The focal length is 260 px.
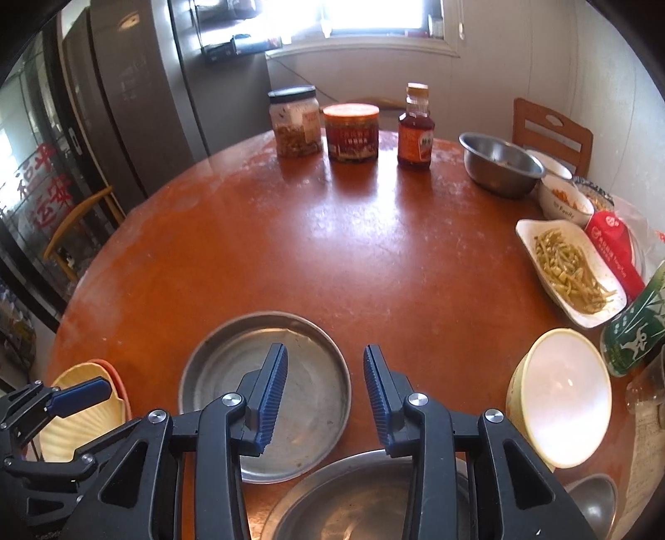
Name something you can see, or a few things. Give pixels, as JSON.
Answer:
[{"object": "white bowl", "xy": [560, 394]}]

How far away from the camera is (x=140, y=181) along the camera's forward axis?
36.59 inches

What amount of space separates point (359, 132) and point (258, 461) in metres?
0.461

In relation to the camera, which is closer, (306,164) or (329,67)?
(306,164)

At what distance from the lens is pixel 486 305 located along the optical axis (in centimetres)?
22.0

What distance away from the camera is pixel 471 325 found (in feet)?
0.686

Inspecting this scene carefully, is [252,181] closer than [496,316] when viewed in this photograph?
No

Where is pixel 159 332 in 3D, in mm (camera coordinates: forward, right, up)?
(233, -185, -53)

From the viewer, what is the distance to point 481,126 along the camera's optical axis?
2.907 ft

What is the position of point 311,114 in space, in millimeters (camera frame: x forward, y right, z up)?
(407, -30, 319)

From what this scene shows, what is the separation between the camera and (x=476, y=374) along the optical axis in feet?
0.590

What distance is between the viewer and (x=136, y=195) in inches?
39.88

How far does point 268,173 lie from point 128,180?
1105 millimetres

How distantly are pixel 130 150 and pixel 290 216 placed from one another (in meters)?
1.083

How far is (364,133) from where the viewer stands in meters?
0.379

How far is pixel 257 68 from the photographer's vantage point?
85.6 centimetres

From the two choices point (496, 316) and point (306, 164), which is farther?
point (306, 164)

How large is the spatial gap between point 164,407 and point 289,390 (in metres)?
0.124
